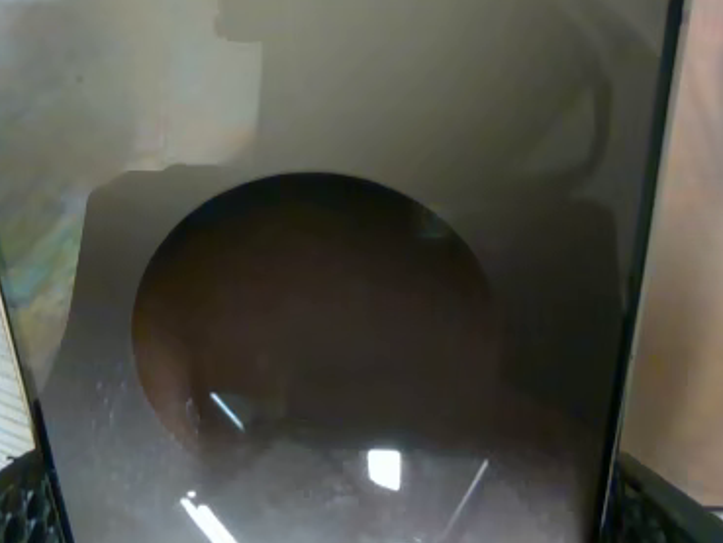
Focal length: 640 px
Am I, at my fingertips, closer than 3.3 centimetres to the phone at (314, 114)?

Nope

